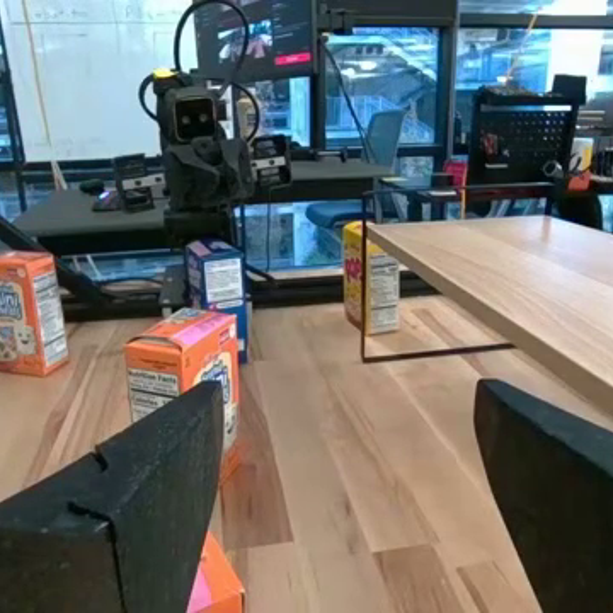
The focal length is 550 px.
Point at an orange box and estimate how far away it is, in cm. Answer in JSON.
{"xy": [14, 281], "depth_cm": 54.3}
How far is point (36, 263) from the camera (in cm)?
54.8
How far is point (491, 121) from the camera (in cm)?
225.9
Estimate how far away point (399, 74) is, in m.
3.572
